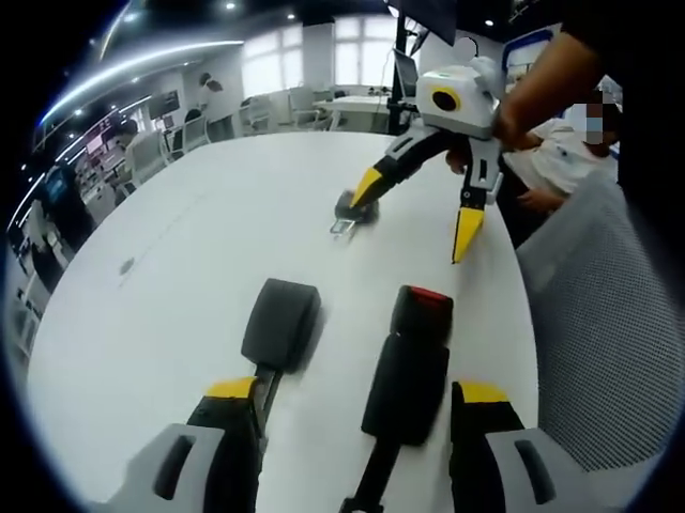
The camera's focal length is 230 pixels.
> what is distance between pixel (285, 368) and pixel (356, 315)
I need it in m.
roughly 0.080 metres
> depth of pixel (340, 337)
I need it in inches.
roughly 7.4 inches
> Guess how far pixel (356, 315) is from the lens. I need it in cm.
roughly 20.3 centimetres
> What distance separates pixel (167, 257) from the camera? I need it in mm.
roughly 256 millimetres
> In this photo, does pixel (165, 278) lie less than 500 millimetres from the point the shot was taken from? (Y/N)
Y
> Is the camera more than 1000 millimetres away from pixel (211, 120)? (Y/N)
Y
